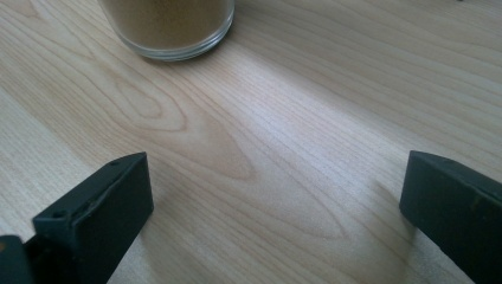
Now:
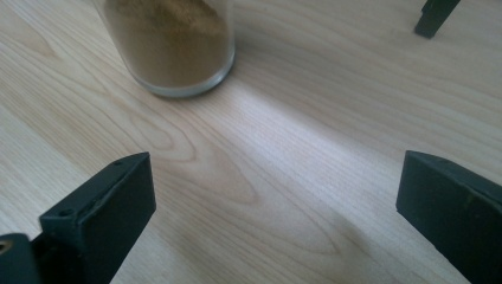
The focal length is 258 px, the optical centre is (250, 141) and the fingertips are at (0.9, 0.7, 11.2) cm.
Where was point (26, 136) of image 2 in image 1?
[1, 101]
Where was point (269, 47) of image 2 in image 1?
[273, 10]
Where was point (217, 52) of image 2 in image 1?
[213, 11]
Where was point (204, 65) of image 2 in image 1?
[197, 25]
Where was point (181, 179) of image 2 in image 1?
[169, 150]
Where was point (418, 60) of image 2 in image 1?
[447, 24]
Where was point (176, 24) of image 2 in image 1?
out of view
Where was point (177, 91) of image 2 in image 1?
[167, 54]
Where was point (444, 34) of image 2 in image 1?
out of view
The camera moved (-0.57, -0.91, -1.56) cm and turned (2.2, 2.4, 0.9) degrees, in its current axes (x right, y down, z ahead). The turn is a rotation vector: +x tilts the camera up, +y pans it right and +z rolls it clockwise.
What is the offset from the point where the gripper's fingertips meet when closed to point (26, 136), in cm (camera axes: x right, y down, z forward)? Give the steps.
In image 1: (1, 101)
Lens distortion: small
With the camera's turn undone = (1, 101) rotated by (-2.2, -2.4, -0.9) degrees = (-20, 114)
Parallax in x = -20 − 26 = -46 px
Pixels from centre = -20 − 250 = -270 px
Depth = (focal length × move right − pixels from centre × move ahead) ÷ parallax = (258 × (-0.57) − (-270) × (-1.56)) ÷ (-46) = (-147.06 − 421.2) ÷ (-46) = -568.26 ÷ (-46) = 12.4 cm
Right of the camera = (x − centre x) × depth ÷ focal length = (26 − 250) × 12.4 ÷ 258 = -10.8 cm
Down from the camera = (y − centre y) × depth ÷ focal length = (136 − 141) × 12.4 ÷ 258 = -0.2 cm
Offset = (right, down, depth) − fingertips = (-10.8, -0.2, 12.4) − (0.9, 0.7, 11.2) = (-11.7, -0.9, 1.2) cm
Would the fingertips close on that exact spot? no
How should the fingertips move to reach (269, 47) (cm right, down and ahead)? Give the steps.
In image 1: (273, 10)
Lens distortion: small
With the camera's turn undone = (273, 10) rotated by (-2.2, -2.4, -0.9) degrees = (260, 22)
Parallax in y = 22 − 47 = -25 px
Pixels from centre = 22 − 141 = -119 px
Depth = (focal length × move down − pixels from centre × move ahead) ÷ parallax = (258 × (-0.91) − (-119) × (-1.56)) ÷ (-25) = (-234.78 − 185.64) ÷ (-25) = -420.42 ÷ (-25) = 16.8 cm
Right of the camera = (x − centre x) × depth ÷ focal length = (269 − 250) × 16.8 ÷ 258 = 1.2 cm
Down from the camera = (y − centre y) × depth ÷ focal length = (47 − 141) × 16.8 ÷ 258 = -6.1 cm
Offset = (right, down, depth) − fingertips = (1.2, -6.1, 16.8) − (0.9, 0.7, 11.2) = (0.3, -6.8, 5.6) cm
Would the fingertips close on that exact spot? no
